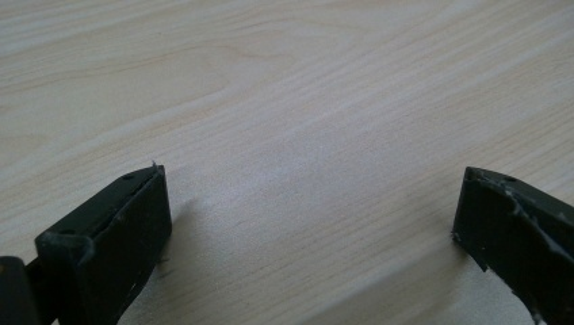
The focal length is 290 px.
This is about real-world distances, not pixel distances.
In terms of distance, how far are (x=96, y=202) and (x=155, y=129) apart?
65mm

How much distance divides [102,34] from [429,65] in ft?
0.539

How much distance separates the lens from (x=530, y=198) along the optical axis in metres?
0.070

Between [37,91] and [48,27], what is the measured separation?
0.132ft

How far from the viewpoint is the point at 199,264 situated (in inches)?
4.31

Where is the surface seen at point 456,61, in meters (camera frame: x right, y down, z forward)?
(0.083, -0.049, 0.143)

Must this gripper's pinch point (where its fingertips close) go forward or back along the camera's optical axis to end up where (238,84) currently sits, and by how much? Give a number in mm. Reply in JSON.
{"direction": "forward", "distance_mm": 24}

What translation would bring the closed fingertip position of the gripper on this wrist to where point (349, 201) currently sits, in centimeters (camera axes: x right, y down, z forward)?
(1.6, 0.8, 0.6)

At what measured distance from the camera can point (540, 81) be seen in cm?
14.1

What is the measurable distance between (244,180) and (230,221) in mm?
17

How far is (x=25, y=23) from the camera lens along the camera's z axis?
0.494ft

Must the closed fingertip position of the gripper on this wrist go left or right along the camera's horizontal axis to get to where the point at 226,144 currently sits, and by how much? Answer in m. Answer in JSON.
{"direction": "left", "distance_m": 0.036}

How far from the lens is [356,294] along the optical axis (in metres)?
0.107

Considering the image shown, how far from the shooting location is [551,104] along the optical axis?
0.442 ft

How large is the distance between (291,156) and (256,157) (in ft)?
0.049

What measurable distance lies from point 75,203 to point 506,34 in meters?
0.219

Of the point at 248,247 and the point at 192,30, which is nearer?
the point at 248,247

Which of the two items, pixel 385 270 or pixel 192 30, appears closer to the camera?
pixel 385 270

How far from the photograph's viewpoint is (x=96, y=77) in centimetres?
13.8

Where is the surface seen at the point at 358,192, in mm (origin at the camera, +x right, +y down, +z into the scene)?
(29, 12, 120)

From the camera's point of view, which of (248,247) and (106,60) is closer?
(248,247)

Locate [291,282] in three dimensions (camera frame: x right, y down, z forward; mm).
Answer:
(2, 44, 108)

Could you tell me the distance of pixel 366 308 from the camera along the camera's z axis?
106 millimetres

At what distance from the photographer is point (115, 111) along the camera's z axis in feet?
0.431

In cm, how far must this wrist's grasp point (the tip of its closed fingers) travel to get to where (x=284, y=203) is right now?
1.5
